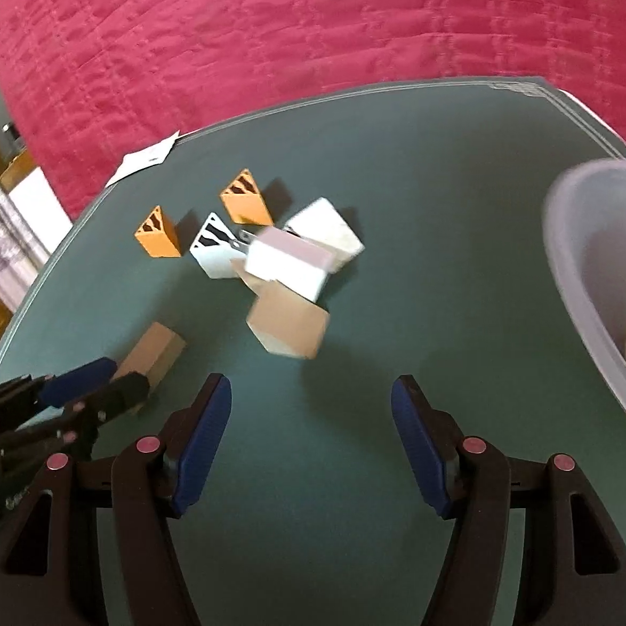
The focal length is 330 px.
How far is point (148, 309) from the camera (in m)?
0.232
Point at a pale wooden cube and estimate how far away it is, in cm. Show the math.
Location: (289, 324)
Edges: (252, 307), (322, 339)
Apparent size = sqrt((322 - 252)^2 + (339 - 307)^2) = 77 px
Physical size: about 4.1 cm
Depth = focal length * physical size / apparent size = 330 * 4.1 / 77 = 17.6 cm
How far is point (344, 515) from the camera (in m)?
0.113
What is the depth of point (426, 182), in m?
0.235
